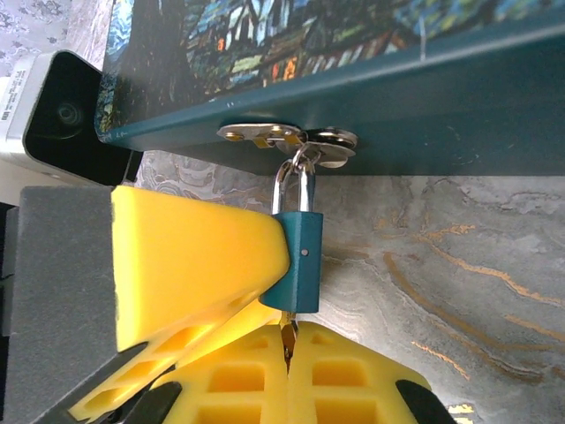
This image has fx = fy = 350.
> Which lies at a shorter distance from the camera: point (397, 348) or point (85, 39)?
Point (397, 348).
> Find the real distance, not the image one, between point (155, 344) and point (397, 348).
0.080 m.
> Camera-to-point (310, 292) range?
0.081 m.
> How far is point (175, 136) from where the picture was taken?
0.096 m.
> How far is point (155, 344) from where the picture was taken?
0.065 m.
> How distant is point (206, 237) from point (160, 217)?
0.010 m.
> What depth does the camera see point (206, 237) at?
0.072 m.
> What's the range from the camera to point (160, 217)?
0.068 m.
